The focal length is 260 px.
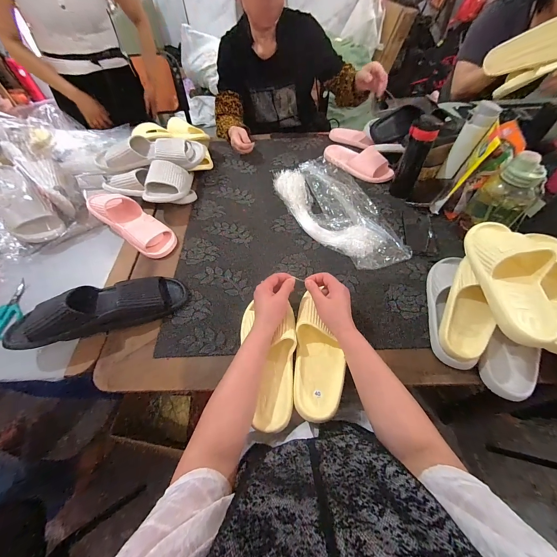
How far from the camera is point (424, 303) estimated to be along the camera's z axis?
22.87 inches

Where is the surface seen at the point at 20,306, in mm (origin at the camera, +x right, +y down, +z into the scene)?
(-592, 65, 597)

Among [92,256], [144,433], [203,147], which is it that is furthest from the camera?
[144,433]

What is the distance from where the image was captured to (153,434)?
0.94 meters

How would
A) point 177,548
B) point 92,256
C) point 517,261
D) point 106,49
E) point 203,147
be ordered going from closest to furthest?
point 177,548, point 517,261, point 92,256, point 203,147, point 106,49

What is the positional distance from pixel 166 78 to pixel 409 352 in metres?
1.70

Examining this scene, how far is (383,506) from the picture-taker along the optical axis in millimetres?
267

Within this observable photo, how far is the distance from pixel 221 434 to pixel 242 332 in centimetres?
19.3

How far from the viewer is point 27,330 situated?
0.47 m

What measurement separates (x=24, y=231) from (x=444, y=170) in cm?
119.5

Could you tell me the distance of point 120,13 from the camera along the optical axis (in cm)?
100.7

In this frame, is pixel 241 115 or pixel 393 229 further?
pixel 241 115

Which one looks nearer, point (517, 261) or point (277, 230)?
point (517, 261)

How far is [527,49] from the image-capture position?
2.561 feet

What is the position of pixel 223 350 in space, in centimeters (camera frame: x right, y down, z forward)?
(-11.2, 14.7, 53.2)

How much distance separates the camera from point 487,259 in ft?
1.51

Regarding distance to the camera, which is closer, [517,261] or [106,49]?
[517,261]

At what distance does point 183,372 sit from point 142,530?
0.897 feet

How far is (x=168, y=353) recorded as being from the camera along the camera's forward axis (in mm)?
524

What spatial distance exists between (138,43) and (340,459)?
1.60m

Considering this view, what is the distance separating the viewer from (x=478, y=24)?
0.96 metres

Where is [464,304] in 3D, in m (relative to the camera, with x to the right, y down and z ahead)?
(0.355, 0.049, 0.497)

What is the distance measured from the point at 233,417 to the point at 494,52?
127.1 centimetres
